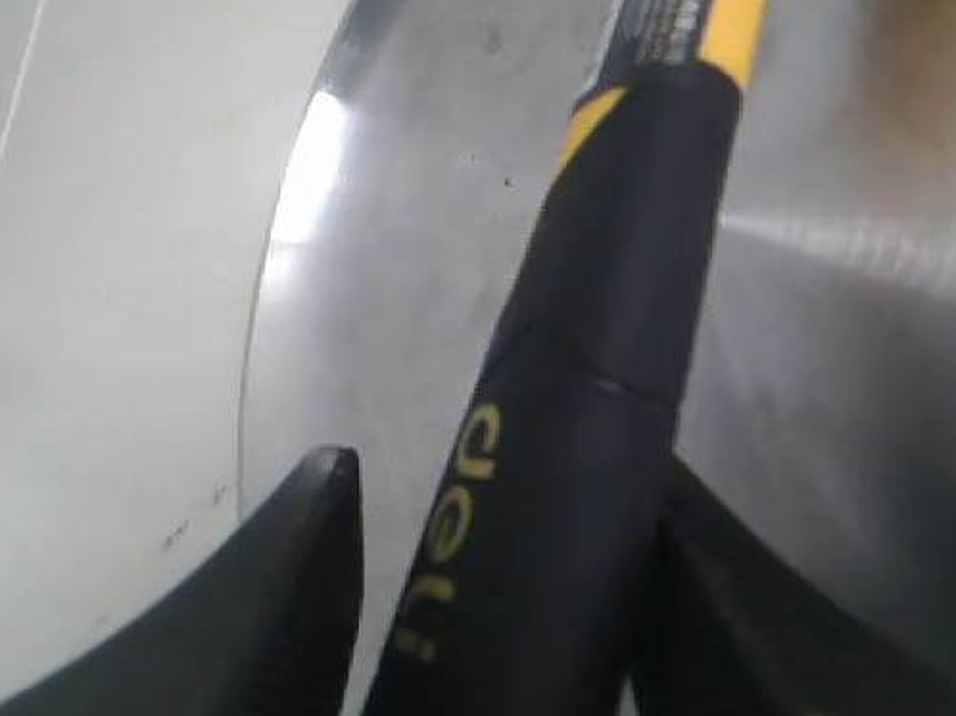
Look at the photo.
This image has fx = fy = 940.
Prompt: Seen from my wrist camera, is the hammer at (596, 369) above or below my line, and how far?
Response: 3.1 centimeters up

Prompt: how far is the hammer at (596, 369) off the gripper centerline, left or right?
Response: 0.9 centimeters to the right

Prompt: How far from the camera would you say the hammer at (596, 369) is?
Response: around 9.1 centimeters

